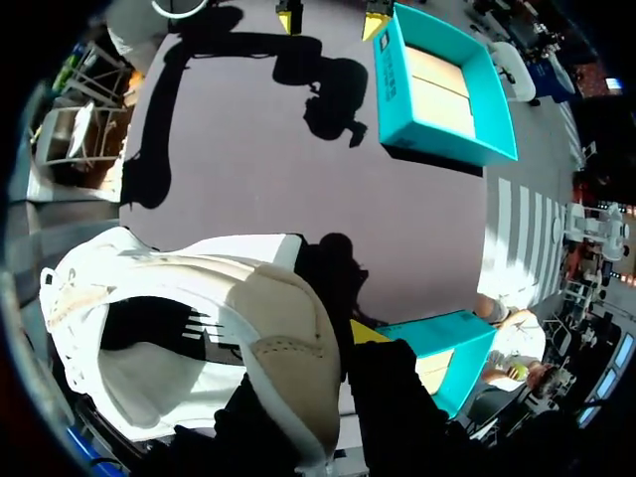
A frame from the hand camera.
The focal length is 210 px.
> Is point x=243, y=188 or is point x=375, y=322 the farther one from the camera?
Point x=375, y=322.
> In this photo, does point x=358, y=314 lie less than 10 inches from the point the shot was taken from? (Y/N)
N.
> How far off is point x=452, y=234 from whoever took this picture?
18 inches.
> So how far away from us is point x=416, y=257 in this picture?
18 inches.
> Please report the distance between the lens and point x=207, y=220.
14 inches.
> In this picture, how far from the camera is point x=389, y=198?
16 inches.
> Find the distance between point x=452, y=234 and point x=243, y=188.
19 inches.
